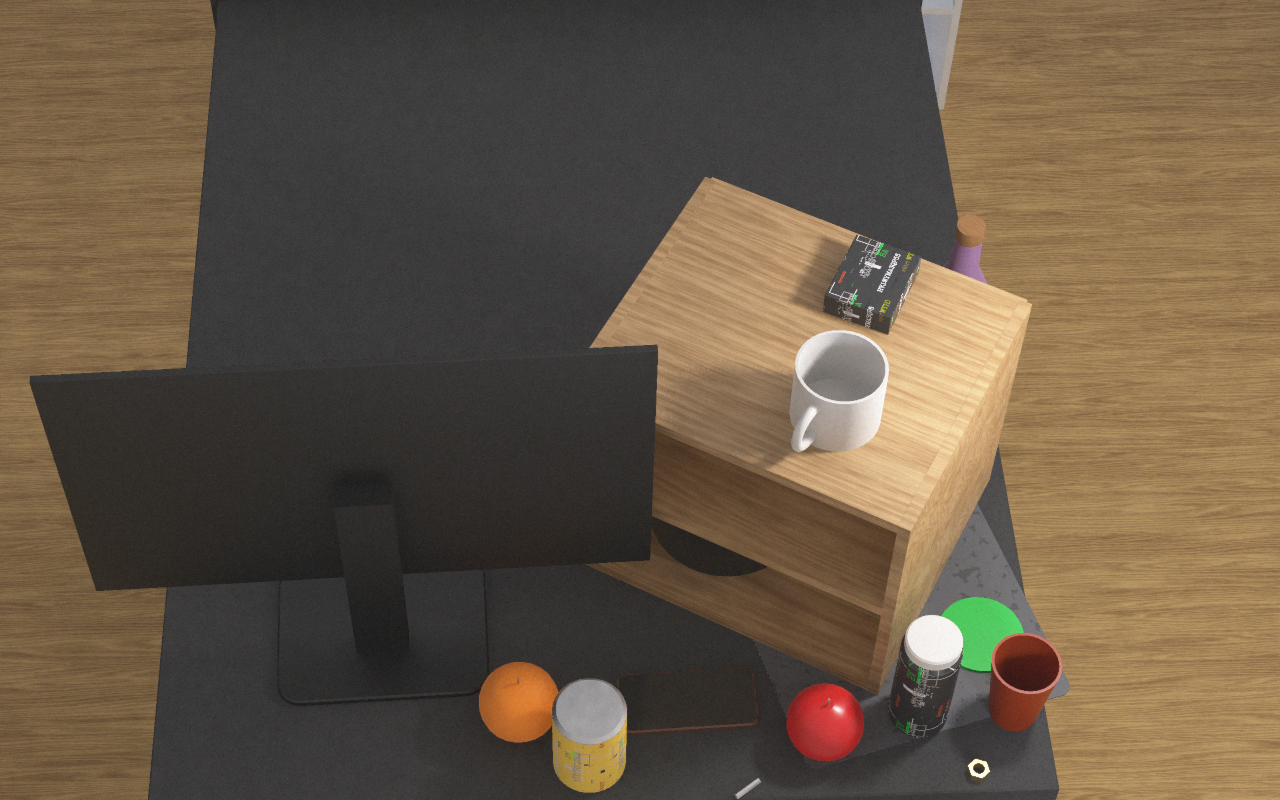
range to the nut at (978,765)	2.33 meters.
camera depth of the box at (871,284)	2.29 meters.
point (199,121) vs the cup at (1022,679) closest	The cup at (1022,679).
point (535,715) depth	2.30 meters.
the monitor at (361,494) camera distance	2.19 meters.
